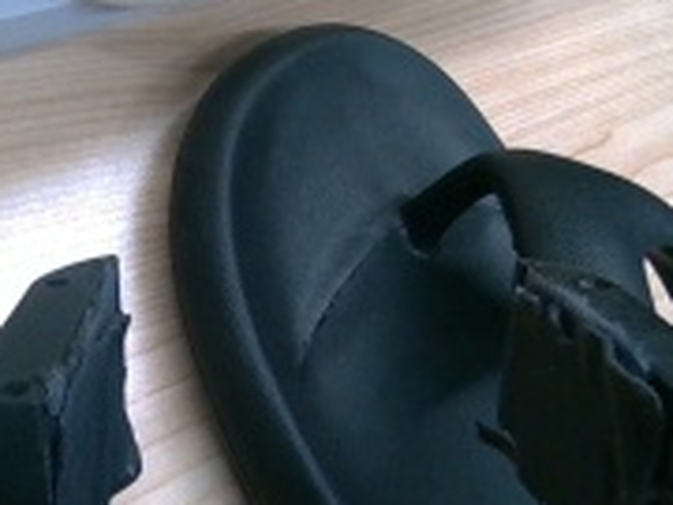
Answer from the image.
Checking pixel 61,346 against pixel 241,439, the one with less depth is pixel 61,346.
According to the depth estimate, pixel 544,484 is 98 mm from the camera.
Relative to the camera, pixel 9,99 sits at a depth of 171 mm.
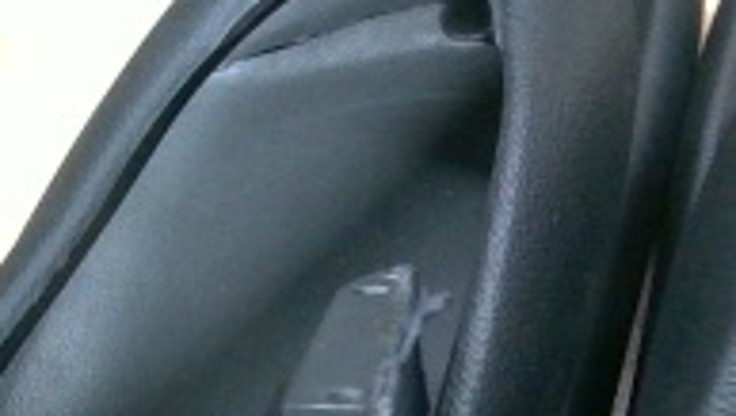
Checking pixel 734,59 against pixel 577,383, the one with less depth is pixel 577,383.
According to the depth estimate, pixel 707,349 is 75 mm from the camera.
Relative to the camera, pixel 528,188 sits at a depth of 86 mm.
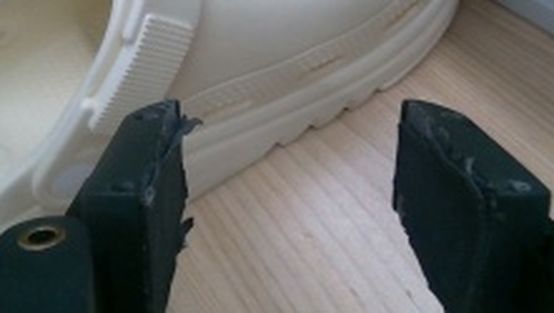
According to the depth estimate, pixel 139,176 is 75 mm from the camera.
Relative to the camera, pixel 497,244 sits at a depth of 75 mm.
